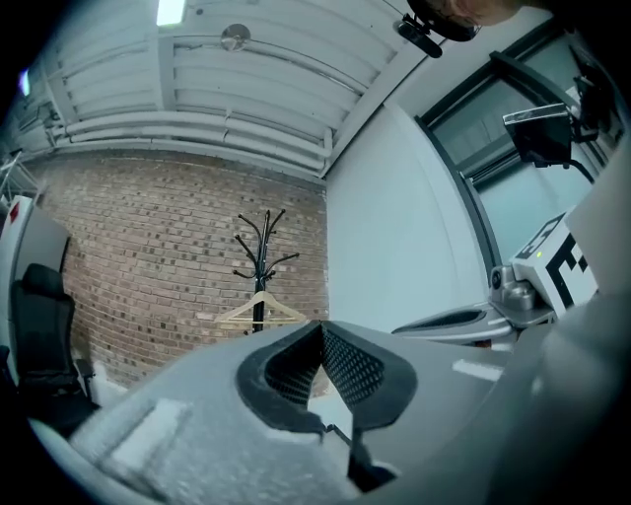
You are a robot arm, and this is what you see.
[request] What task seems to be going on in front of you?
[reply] Unclear; no object is being handled
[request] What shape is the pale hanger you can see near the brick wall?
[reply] It is roughly triangular, with sloping shoulders and a straight bar along the bottom.
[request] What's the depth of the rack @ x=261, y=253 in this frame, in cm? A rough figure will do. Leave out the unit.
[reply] 74
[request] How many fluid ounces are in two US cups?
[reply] 16 fluid ounces
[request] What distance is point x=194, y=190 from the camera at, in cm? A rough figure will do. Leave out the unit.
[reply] 101
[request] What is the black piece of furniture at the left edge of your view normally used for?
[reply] Sitting on
